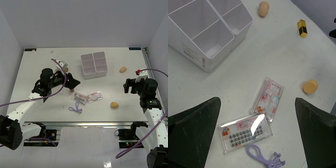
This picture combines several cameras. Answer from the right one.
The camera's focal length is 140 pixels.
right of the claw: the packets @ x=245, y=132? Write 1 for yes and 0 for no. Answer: 0
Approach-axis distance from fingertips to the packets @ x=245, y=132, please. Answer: It's 3.7 cm.
